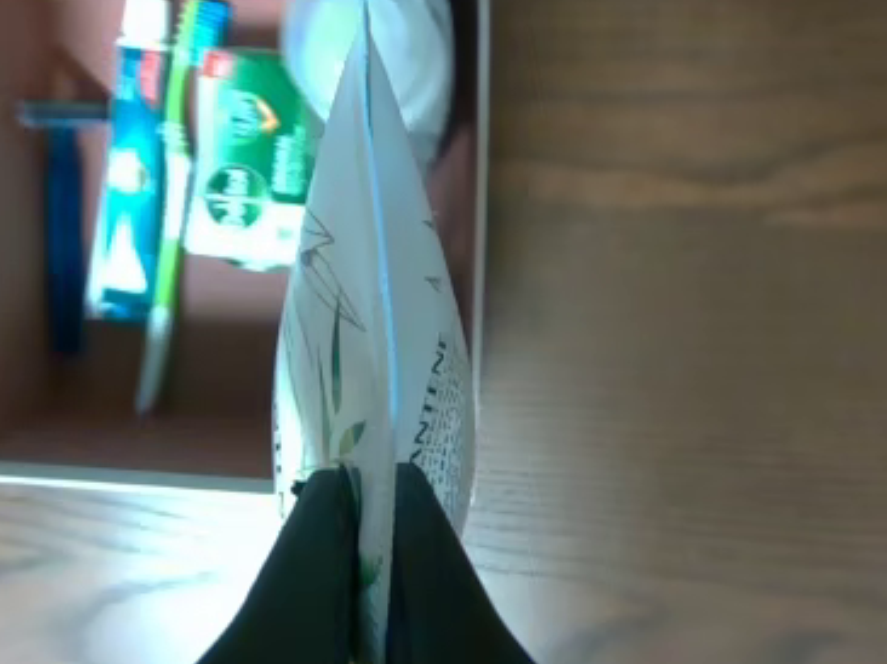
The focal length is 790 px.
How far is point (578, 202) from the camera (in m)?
0.340
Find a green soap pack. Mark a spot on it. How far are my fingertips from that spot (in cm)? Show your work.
Where the fingertips would meet: pixel (364, 530), depth ≈ 9.5 cm
Green soap pack: pixel (258, 124), depth ≈ 31.9 cm
Forward = object depth − fingertip depth = 31.9 − 9.5 = 22.4 cm
Right of the fingertips ≈ -4.4 cm
Down from the fingertips ≈ -8.2 cm
Distance = √(forward² + right² + down²) = √(22.4² + (-4.4)² + (-8.2)²) = 24.3 cm
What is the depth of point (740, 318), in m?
0.337
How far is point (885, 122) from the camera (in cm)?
32.5
